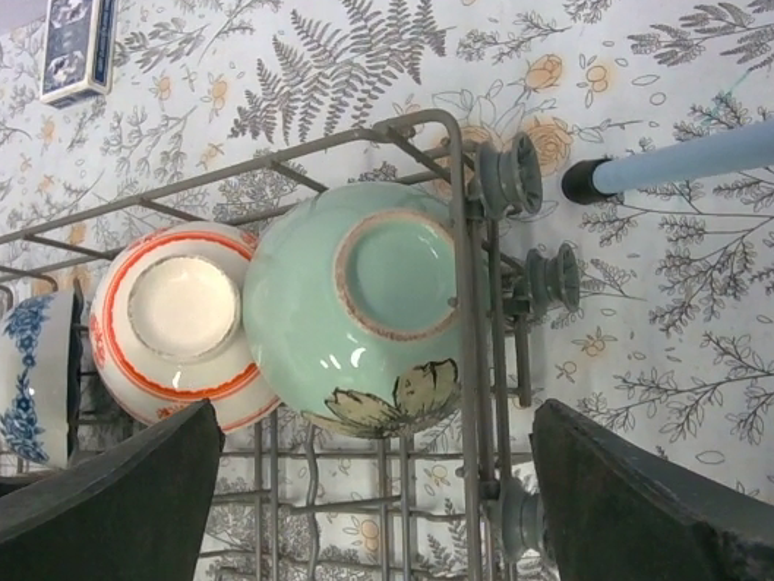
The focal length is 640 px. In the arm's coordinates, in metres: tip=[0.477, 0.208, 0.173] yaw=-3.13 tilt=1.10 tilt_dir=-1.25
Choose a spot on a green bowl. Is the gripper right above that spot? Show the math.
Green bowl: pixel (351, 277)
Spot straight below the gripper: (562, 418)
Offset right in the image ≈ -0.048 m
Offset up in the image ≈ 0.052 m
Image right, in the arm's axes = (cos(yaw), sin(yaw)) = (cos(-3.13), sin(-3.13)) = (-1.000, -0.012)
Image up, in the arm's axes = (-sin(yaw), cos(yaw)) = (0.012, -1.000)
Move = offset right · image right + offset up · image up = -0.048 · (-1.000, -0.012) + 0.052 · (0.012, -1.000) = (0.049, -0.051) m
Goal = tip + move = (0.477, 0.208) + (0.049, -0.051) = (0.526, 0.157) m
Distance to move = √(0.049² + (-0.051)²) = 0.071 m
Lined up (within 0.02 m)? 0.071 ≥ 0.02, so no
